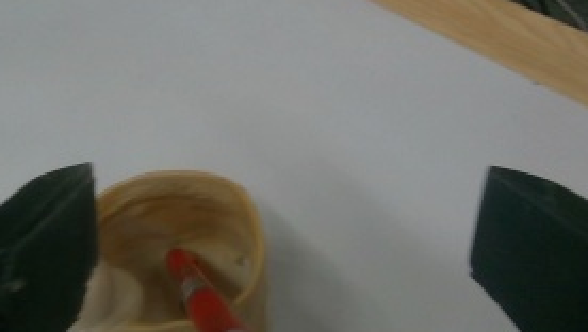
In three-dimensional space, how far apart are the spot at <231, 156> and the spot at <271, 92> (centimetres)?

approx. 6.0 cm

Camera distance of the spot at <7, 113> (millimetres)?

approx. 310 mm

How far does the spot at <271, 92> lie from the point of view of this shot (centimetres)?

approx. 32.0 cm

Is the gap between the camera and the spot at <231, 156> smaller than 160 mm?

no

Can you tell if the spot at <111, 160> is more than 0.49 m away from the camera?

no

